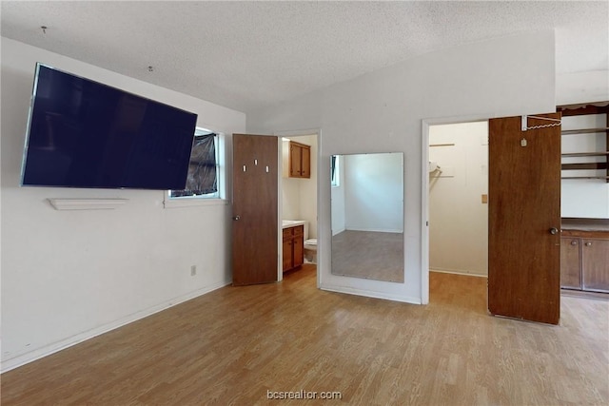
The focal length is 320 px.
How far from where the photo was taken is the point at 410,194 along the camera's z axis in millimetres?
3652

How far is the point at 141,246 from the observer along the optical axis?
3236 mm

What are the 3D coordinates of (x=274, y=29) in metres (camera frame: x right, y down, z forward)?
(-0.25, -1.43, 2.64)

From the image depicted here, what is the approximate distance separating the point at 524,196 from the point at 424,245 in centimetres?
107

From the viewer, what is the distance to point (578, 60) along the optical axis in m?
3.77

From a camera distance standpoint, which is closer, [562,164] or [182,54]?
[182,54]

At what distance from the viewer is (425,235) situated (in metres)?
3.57

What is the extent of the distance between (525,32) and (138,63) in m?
3.65

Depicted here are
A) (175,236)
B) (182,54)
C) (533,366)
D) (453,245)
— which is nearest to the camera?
(533,366)

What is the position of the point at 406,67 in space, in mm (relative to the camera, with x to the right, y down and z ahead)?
(1158, -1541, 3611)

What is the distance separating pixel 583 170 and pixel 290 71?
3995 mm

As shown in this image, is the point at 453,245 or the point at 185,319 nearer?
the point at 185,319

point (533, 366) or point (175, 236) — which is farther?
point (175, 236)

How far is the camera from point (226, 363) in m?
2.39

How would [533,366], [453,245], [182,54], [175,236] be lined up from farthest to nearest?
[453,245] > [175,236] > [182,54] > [533,366]

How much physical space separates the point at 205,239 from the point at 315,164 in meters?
2.64

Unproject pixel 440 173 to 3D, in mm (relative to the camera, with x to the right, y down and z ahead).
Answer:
(2099, -457, 4938)

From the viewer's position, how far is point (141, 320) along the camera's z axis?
10.4ft

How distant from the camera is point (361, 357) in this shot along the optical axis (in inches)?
97.5

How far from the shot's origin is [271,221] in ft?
14.6

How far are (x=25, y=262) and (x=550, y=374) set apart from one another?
3.90 m

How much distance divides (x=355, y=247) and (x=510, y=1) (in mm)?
2799

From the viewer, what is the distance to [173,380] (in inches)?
86.1
